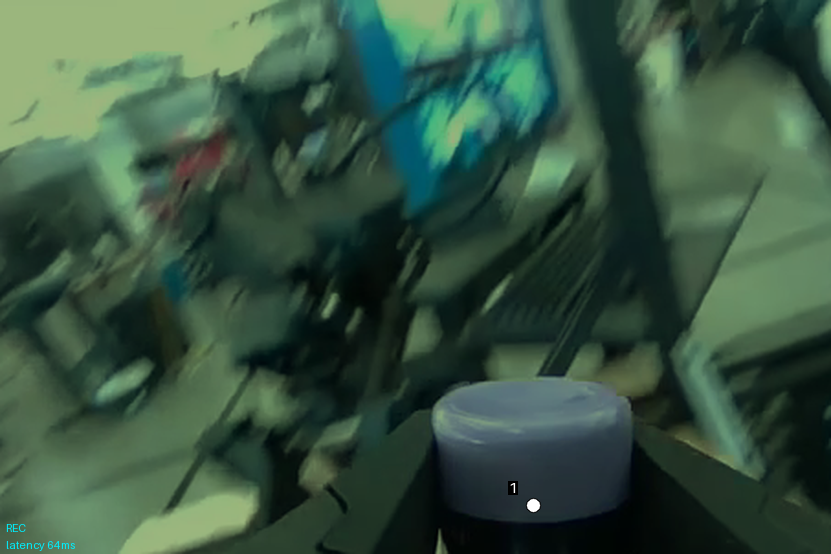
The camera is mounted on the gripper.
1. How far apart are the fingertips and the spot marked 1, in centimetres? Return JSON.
{"result_cm": 2.4}
